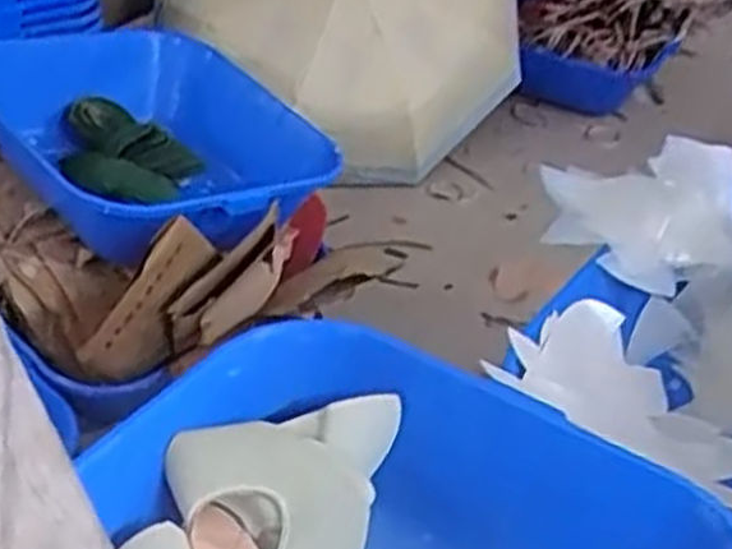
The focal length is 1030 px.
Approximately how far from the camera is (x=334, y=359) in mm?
986

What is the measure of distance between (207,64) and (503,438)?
1533 millimetres

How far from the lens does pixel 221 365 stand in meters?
0.970

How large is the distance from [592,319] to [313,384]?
0.367 meters

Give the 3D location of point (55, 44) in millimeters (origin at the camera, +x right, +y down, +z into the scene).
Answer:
(-681, -495, 2317)

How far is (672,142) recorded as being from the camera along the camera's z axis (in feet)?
4.420

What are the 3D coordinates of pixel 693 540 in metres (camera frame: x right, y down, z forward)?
(0.279, 0.228, 0.863)

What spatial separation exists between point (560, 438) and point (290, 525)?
0.253 metres

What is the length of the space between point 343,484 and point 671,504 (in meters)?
0.283

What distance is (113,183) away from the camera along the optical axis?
179.6 centimetres

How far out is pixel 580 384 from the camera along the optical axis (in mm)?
1160

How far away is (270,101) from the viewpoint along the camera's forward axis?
2.173 m

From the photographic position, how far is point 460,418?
0.952 m

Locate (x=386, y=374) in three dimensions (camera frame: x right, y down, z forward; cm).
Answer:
(1.9, 9.7, 97.0)

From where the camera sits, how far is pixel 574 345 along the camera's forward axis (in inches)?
45.52

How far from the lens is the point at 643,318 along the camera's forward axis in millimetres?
1287

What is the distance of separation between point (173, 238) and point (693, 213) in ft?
2.502
